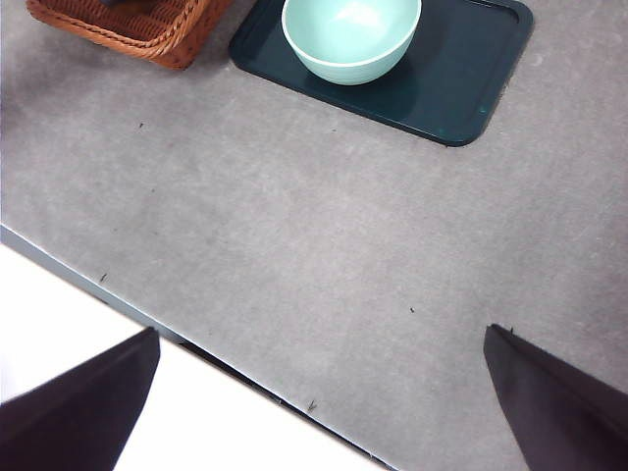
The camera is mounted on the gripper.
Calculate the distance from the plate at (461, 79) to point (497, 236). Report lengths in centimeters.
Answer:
15.2 centimeters
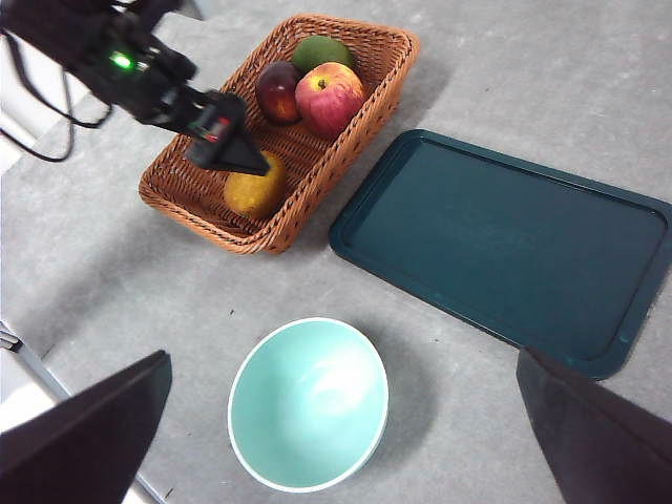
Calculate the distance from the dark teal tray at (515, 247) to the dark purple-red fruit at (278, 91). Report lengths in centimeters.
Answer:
29.1 centimeters
